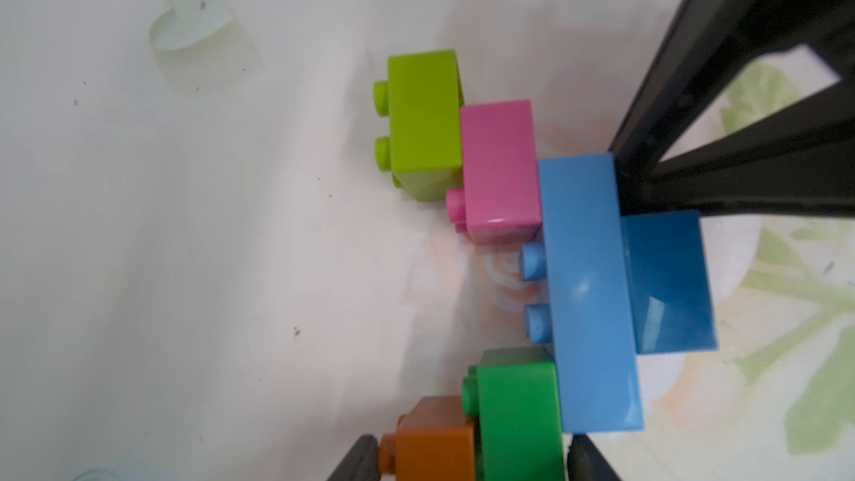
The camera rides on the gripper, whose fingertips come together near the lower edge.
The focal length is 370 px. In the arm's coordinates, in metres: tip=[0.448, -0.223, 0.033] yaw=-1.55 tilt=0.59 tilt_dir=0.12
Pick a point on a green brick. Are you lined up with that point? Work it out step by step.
Green brick: pixel (511, 385)
Spot straight below the gripper: (476, 456)
Error right in the picture ≈ 0.009 m
Error up in the picture ≈ 0.018 m
Picture right, in the arm's axes = (cos(yaw), sin(yaw)) = (cos(-1.55), sin(-1.55)) = (0.021, -1.000)
Picture up, in the arm's axes = (-sin(yaw), cos(yaw)) = (1.000, 0.021)
Move = error right · picture right + error up · picture up = 0.009 · (0.021, -1.000) + 0.018 · (1.000, 0.021) = (0.018, -0.009) m
Target = tip + move = (0.448, -0.223) + (0.018, -0.009) = (0.466, -0.232) m
Distance to move = √(0.018² + (-0.009)²) = 0.02012 m
Lined up (within 0.02 m)? 0.02012 ≥ 0.02, so no
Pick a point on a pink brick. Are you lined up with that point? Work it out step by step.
Pink brick: pixel (493, 208)
Spot straight below the gripper: (476, 456)
Error right in the picture ≈ 0.004 m
Error up in the picture ≈ 0.062 m
Picture right, in the arm's axes = (cos(yaw), sin(yaw)) = (cos(-1.55), sin(-1.55)) = (0.021, -1.000)
Picture up, in the arm's axes = (-sin(yaw), cos(yaw)) = (1.000, 0.021)
Move = error right · picture right + error up · picture up = 0.004 · (0.021, -1.000) + 0.062 · (1.000, 0.021) = (0.062, -0.003) m
Target = tip + move = (0.448, -0.223) + (0.062, -0.003) = (0.510, -0.226) m
Distance to move = √(0.062² + (-0.003)²) = 0.062 m
Lined up (within 0.02 m)? 0.062 ≥ 0.02, so no
